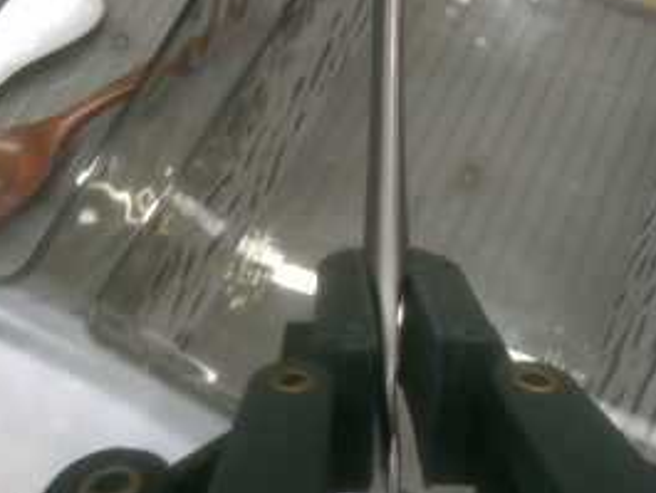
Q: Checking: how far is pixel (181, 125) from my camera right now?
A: 20.4 cm
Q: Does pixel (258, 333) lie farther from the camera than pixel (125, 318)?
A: Yes
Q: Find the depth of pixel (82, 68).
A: 26.7 cm
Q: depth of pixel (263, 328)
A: 22.0 cm
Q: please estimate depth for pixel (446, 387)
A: 7.3 cm
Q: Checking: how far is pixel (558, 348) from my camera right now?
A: 21.1 cm
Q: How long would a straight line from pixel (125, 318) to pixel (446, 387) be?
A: 11.2 cm
